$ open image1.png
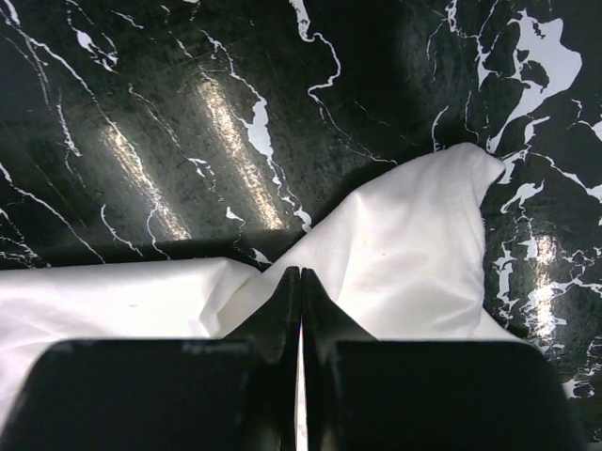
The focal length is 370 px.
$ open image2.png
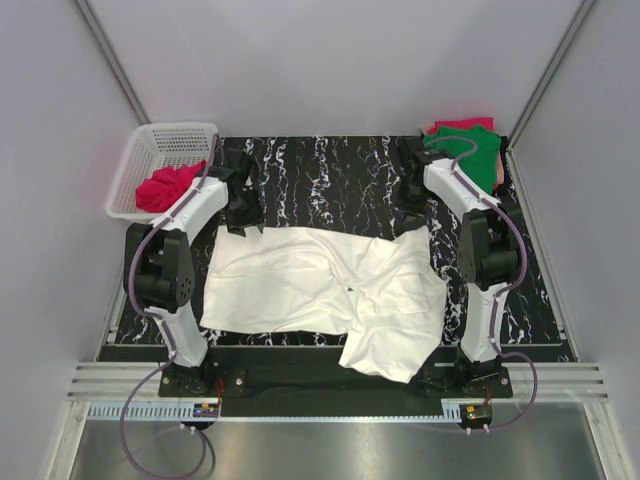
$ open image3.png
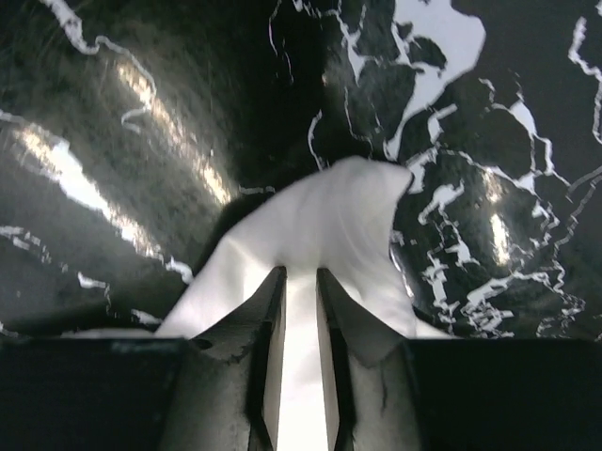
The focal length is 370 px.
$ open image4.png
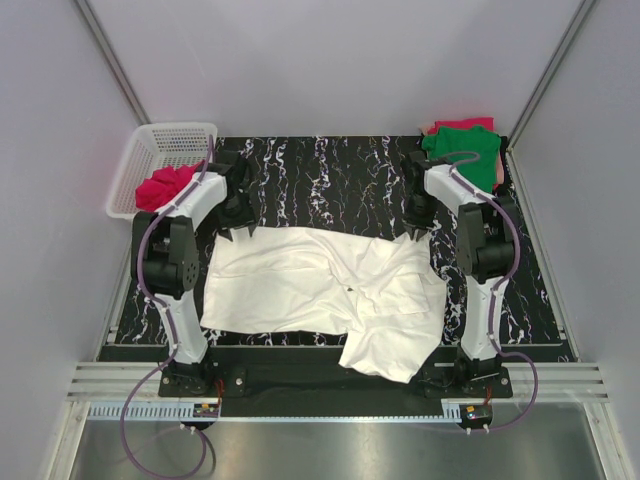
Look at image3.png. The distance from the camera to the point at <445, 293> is 19.5 centimetres.
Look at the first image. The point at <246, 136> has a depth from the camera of 18.1 centimetres.
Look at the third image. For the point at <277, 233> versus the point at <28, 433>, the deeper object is the point at <277, 233>.
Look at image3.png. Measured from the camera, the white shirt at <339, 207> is 13.8 centimetres away.
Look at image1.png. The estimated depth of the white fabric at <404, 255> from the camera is 19.3 centimetres.
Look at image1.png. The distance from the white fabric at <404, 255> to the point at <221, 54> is 13.1 centimetres.
